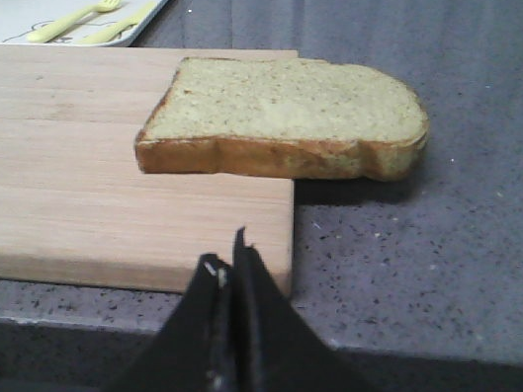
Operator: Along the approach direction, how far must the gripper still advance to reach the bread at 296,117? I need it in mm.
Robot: 144 mm.
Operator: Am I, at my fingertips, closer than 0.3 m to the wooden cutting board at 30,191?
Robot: Yes.
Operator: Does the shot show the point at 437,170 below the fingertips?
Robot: No.
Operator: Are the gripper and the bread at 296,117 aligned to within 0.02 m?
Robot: No.
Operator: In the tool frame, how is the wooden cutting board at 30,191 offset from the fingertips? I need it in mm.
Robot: Left by 94 mm, down by 26 mm and forward by 112 mm.
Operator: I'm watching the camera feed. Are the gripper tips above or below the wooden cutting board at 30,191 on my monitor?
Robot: Below.
